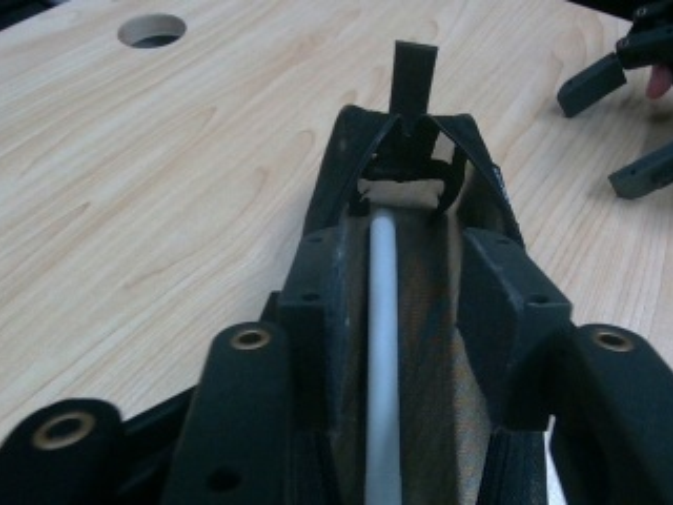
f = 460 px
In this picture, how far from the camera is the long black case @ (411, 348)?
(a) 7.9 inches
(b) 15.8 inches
(a)
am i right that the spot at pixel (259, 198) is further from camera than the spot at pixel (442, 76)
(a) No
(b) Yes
(a)
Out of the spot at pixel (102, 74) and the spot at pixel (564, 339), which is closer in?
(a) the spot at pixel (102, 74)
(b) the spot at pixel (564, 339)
(b)
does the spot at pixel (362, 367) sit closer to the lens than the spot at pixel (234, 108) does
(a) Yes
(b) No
(a)
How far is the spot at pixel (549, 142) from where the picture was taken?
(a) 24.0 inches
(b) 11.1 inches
(b)
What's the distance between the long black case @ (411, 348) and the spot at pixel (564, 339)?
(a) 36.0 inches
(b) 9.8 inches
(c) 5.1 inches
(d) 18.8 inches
(c)
